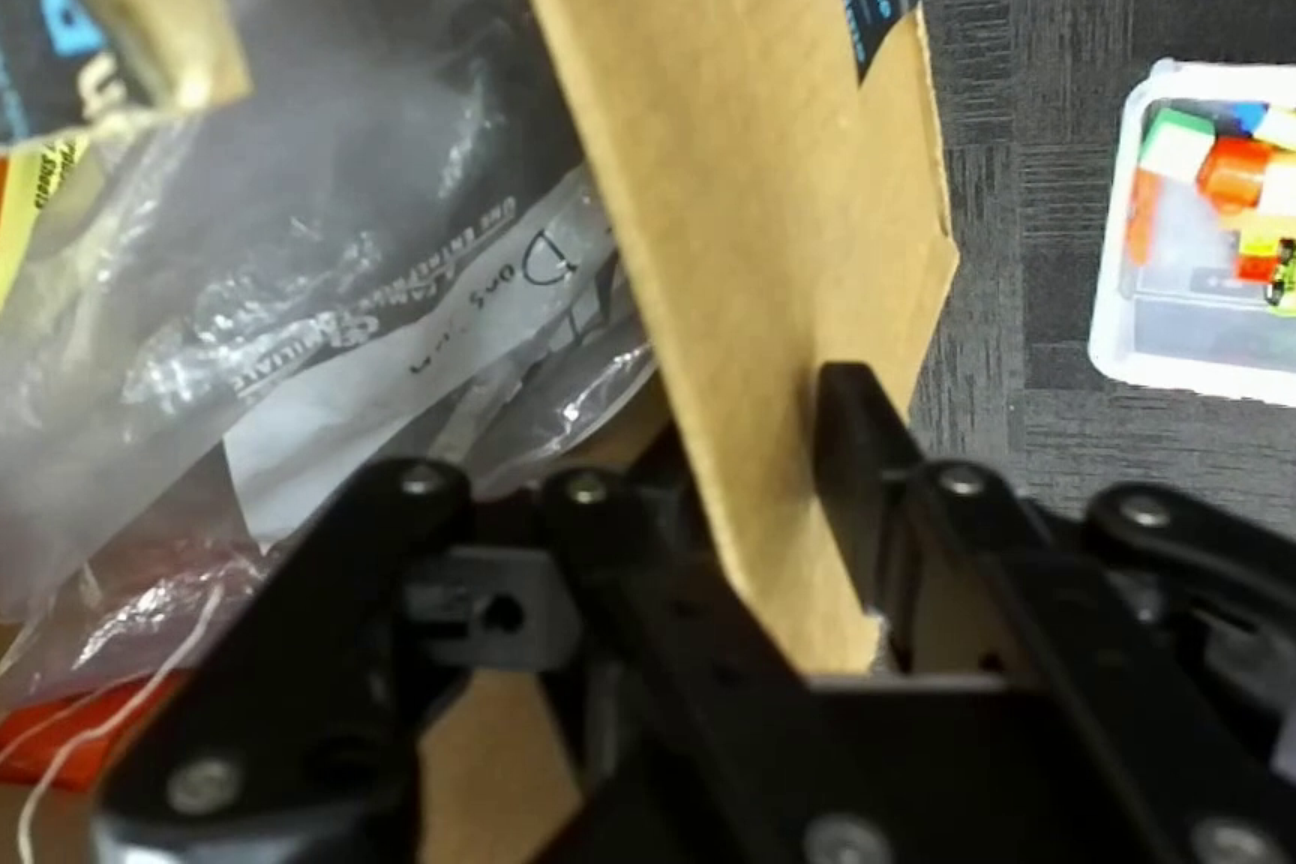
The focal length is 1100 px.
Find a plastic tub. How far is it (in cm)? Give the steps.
Location: (1193, 333)
Opposite edges: (1243, 398), (1294, 66)
Span in the image = sqrt((1294 - 1243)^2 + (398 - 66)^2) = 336 px
True span: about 34.6 cm
Distance from the camera = focal length * true span / span in the image = 1100 * 34.6 / 336 = 113.3 cm
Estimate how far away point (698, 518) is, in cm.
12.1
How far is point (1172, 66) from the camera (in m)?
1.129
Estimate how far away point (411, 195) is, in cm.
20.4
